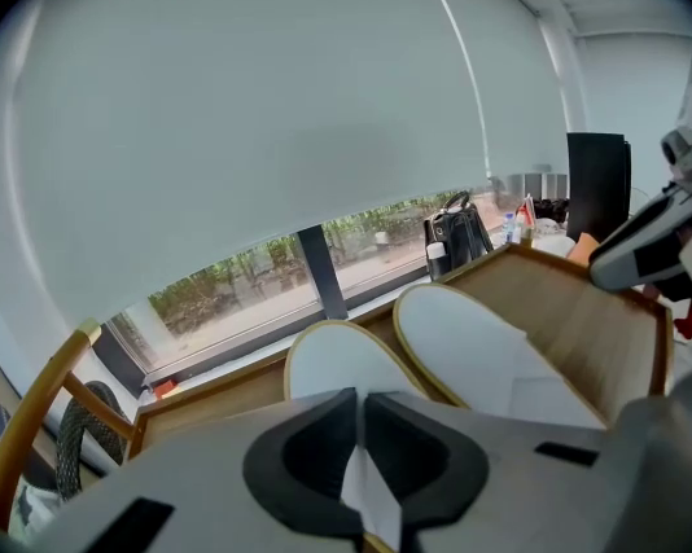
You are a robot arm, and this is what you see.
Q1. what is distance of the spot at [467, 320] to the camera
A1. 17.3 cm

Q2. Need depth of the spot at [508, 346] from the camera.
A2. 13.5 cm

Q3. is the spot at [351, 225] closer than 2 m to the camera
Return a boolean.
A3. true

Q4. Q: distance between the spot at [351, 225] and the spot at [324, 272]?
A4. 37.2 cm

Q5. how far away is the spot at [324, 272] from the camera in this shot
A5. 65.3 cm

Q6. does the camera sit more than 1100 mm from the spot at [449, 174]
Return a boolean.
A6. false

